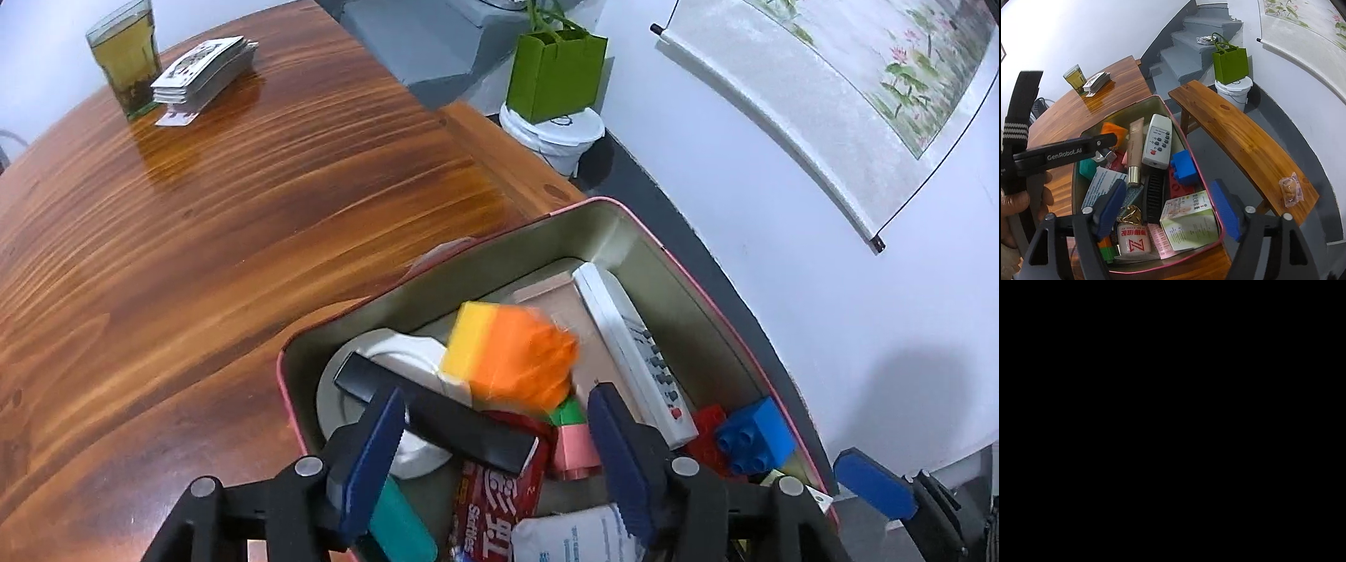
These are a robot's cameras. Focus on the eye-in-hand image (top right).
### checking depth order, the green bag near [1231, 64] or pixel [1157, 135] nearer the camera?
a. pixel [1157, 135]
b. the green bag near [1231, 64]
a. pixel [1157, 135]

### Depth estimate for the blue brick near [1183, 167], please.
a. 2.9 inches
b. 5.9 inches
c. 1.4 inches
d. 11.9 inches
b. 5.9 inches

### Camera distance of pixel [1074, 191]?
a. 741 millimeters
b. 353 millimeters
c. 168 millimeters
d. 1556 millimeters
c. 168 millimeters

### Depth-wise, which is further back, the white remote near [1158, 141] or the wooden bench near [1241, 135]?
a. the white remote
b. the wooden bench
b. the wooden bench

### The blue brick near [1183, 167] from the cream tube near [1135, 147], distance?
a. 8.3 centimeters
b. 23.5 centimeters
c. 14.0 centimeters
a. 8.3 centimeters

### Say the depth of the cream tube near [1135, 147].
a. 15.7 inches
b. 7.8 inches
b. 7.8 inches

